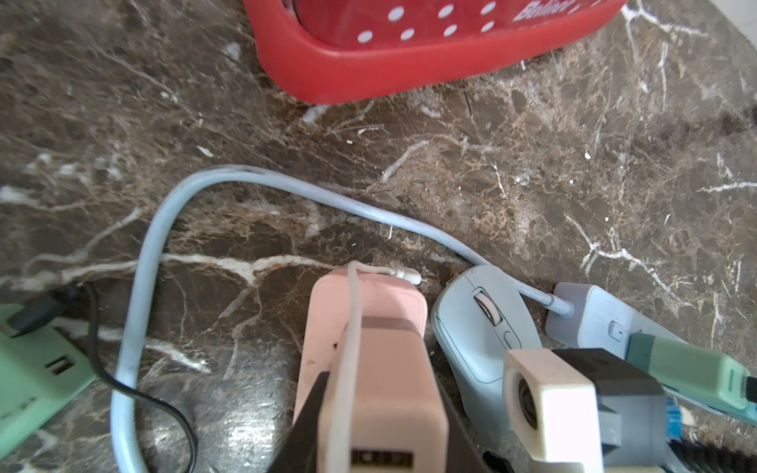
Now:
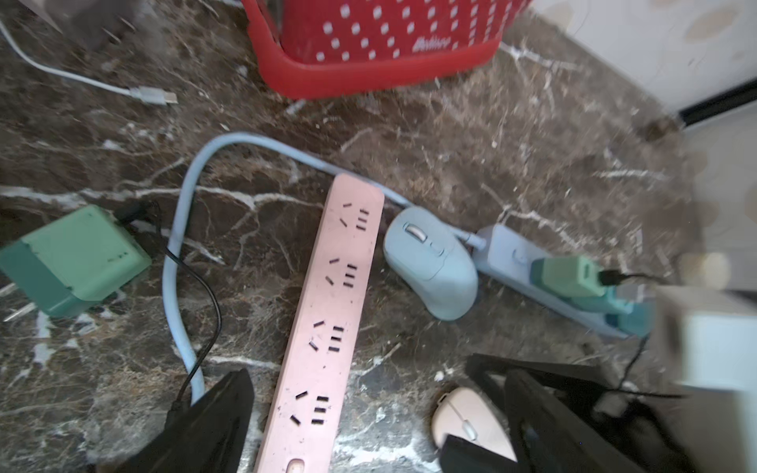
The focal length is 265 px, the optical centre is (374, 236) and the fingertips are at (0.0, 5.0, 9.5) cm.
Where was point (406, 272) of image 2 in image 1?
[459, 360]
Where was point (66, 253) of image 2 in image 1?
out of view
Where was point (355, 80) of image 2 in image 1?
[414, 71]
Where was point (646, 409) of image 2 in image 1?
out of view
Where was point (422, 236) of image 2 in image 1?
[496, 315]
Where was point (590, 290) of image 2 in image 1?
[729, 403]
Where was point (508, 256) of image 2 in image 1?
[603, 330]
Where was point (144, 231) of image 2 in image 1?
[81, 336]
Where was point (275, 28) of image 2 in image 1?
out of view
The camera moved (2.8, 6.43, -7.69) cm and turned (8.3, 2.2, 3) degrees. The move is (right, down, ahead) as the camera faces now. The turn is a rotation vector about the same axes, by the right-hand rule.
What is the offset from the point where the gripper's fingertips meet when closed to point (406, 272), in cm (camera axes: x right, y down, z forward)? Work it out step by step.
In image 1: (459, 360)
Lens distortion: small
With the camera's turn undone = (459, 360) rotated by (-8.3, -2.2, -3) degrees = (462, 404)
Parallax in y = 404 − 272 = 132 px
Pixels from centre = 404 − 236 = 168 px
Depth = (focal length × move down − pixels from centre × move ahead) ÷ parallax = (265 × 6.43 − 168 × (-7.69)) ÷ 132 = (1703.95 − (-1291.92)) ÷ 132 = 2995.87 ÷ 132 = 22.7 cm
Right of the camera ≈ 2.7 cm
Down from the camera ≈ 2.9 cm
Offset = (right, down, depth) − fingertips = (2.7, 2.9, 22.7) − (0.0, 5.0, 9.5) = (2.7, -2.1, 13.2) cm
Between the fingers? no
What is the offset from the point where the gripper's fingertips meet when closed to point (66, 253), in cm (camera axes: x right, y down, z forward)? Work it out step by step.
In image 1: out of view, so can't triangulate
Estimated depth ≈ 14.0 cm
Right of the camera = (x − centre x) × depth ÷ focal length = (66 − 374) × 14.0 ÷ 265 = -16.3 cm
Down from the camera = (y − centre y) × depth ÷ focal length = (253 − 236) × 14.0 ÷ 265 = 0.9 cm
Offset = (right, down, depth) − fingertips = (-16.3, 0.9, 14.0) − (0.0, 5.0, 9.5) = (-16.3, -4.1, 4.5) cm
Between the fingers? no
